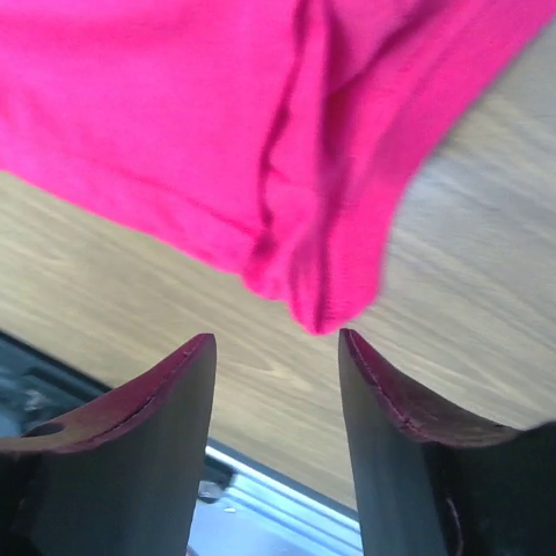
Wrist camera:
I wonder which is closer to the gripper fingertips, the metal rail at <266, 504> or the shirt at <174, 127>. -> shirt
